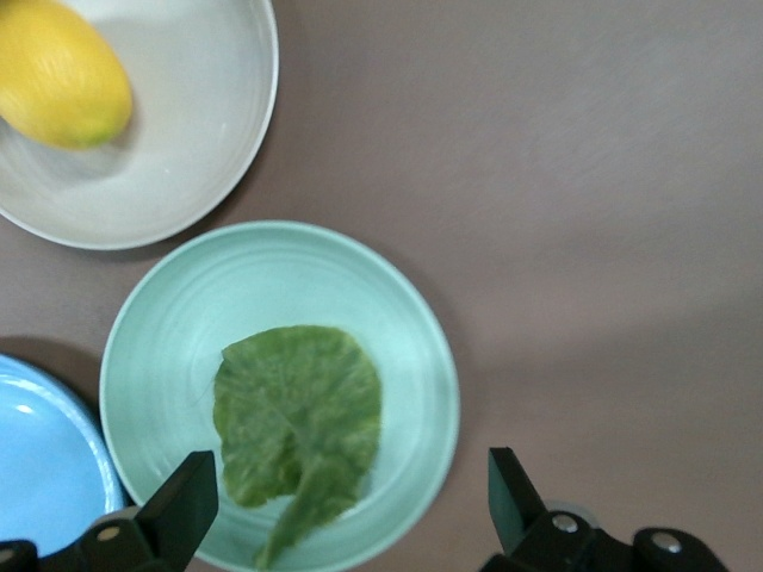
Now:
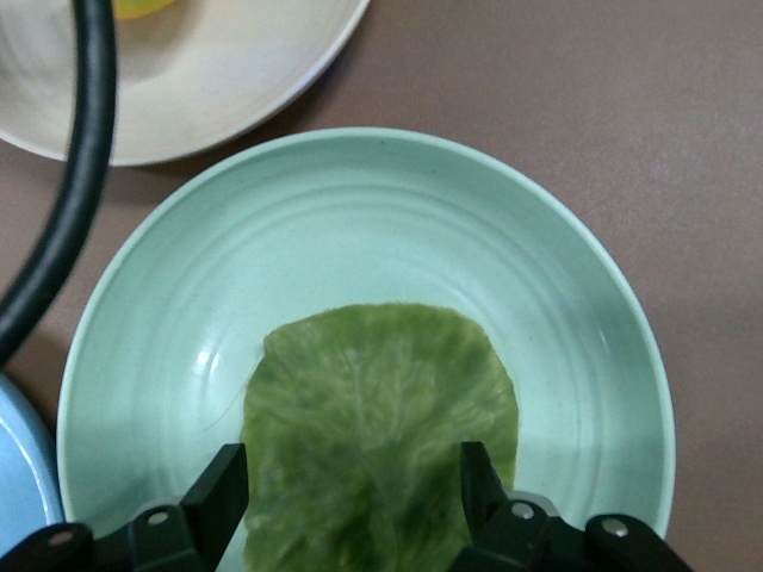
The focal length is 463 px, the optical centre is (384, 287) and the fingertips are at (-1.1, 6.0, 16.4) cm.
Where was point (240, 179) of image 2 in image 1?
[195, 252]
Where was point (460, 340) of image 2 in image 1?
[342, 345]
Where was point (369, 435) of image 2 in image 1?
[290, 404]
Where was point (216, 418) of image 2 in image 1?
[197, 398]
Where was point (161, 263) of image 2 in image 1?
[151, 307]
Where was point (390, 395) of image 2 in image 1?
[302, 379]
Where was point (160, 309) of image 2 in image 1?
[153, 333]
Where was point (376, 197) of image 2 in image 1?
[285, 256]
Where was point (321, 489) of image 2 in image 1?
[264, 437]
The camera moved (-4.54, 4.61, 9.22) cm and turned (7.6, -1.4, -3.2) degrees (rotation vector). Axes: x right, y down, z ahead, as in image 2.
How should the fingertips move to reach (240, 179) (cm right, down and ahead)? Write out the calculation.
In image 1: (195, 252)
Lens distortion: small
Without the rotation = (195, 252) rotated by (-7.6, 1.4, 3.2) degrees = (209, 303)
Parallax in y = 303 - 179 = 124 px
Pixels from centre = 303 - 287 = 16 px
Depth = (focal length × move down - pixels from centre × move ahead) / parallax = (463 × 4.61 - 16 × 9.22) / 124 = (2134.43 - 147.52) / 124 = 1986.91 / 124 = 16.0 cm
Right of the camera = (x - centre x) × depth / focal length = (240 - 384) × 16.0 / 463 = -5.0 cm
Down from the camera = (y - centre y) × depth / focal length = (179 - 287) × 16.0 / 463 = -3.7 cm
From the fingertips = (right, down, depth) - fingertips = (-5.0, -3.7, 16.0) - (-1.1, 6.0, 16.4) = (-3.9, -9.7, -0.4) cm
Between the fingers? no
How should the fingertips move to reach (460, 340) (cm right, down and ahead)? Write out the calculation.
In image 1: (342, 345)
Lens distortion: small
Without the rotation = (342, 345) rotated by (-7.6, 1.4, 3.2) degrees = (347, 406)
Parallax in x = 347 - 460 = -113 px
Pixels from centre = 347 - 384 = -37 px
Depth = (focal length × move right - pixels from centre × move ahead) / parallax = (463 × (-4.54) - (-37) × 9.22) / (-113) = (-2102.02 - (-341.14)) / (-113) = -1760.88 / (-113) = 15.6 cm
Right of the camera = (x - centre x) × depth / focal length = (460 - 384) × 15.6 / 463 = 2.6 cm
Down from the camera = (y - centre y) × depth / focal length = (340 - 287) × 15.6 / 463 = 1.8 cm
From the fingertips = (right, down, depth) - fingertips = (2.6, 1.8, 15.6) - (-1.1, 6.0, 16.4) = (3.7, -4.2, -0.8) cm
Between the fingers? no
